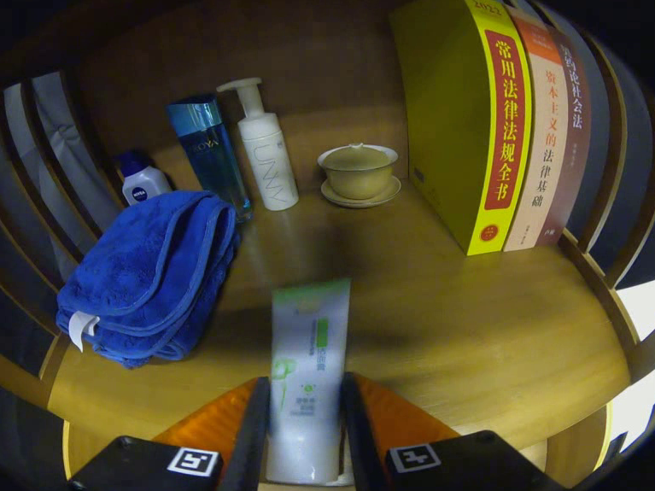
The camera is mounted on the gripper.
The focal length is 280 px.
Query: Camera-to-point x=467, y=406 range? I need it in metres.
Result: 0.122 m
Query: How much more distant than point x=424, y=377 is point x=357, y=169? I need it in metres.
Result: 0.110 m
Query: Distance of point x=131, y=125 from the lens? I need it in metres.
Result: 0.256 m
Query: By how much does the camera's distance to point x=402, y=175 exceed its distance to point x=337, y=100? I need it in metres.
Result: 0.072 m
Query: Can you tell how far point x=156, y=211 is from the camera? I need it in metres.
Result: 0.208 m
